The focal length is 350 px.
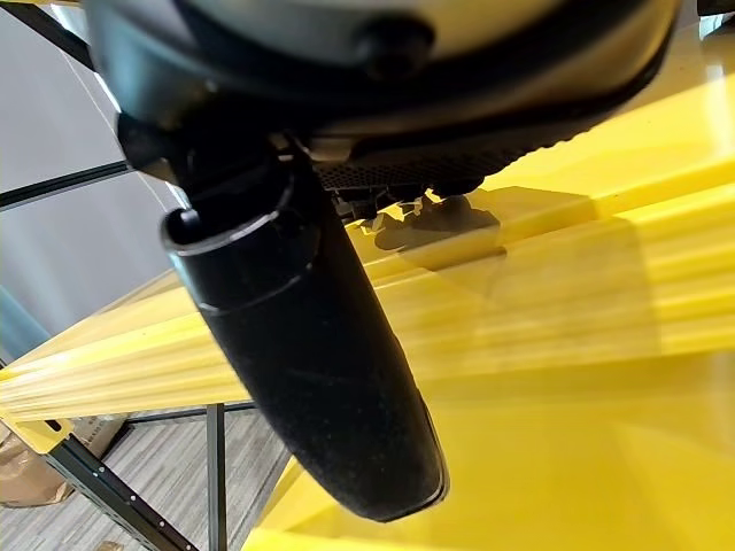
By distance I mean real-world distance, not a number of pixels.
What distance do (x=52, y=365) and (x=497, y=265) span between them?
33.1cm

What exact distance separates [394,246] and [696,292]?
0.283 feet

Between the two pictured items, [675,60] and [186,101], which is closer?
[186,101]

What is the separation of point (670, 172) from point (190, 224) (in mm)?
117

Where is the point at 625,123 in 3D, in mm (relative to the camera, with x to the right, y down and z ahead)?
(111, -70, 149)

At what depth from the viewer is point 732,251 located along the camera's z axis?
86 mm

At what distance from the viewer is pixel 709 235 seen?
86 mm

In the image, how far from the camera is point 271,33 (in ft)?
0.141

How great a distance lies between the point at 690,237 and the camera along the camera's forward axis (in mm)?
87

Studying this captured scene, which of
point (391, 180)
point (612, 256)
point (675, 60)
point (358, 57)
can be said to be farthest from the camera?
point (675, 60)

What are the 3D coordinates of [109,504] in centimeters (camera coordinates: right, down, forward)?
(-33.3, 28.2, 44.3)

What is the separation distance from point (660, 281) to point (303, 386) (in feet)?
0.325

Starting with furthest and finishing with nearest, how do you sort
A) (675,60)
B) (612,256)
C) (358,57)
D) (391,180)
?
(675,60) > (612,256) > (391,180) > (358,57)

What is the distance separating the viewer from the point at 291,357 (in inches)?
2.37

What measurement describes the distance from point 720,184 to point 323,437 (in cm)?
11.5

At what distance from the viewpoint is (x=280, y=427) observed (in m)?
0.066

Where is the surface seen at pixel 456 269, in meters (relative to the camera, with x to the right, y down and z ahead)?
(0.029, -0.006, 0.110)

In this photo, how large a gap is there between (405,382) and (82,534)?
1362mm

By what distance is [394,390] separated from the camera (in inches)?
2.63

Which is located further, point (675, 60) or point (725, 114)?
point (675, 60)

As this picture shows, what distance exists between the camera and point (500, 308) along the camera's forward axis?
0.364 ft

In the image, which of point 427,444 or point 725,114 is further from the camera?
point 725,114

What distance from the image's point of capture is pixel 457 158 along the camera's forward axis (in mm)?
63
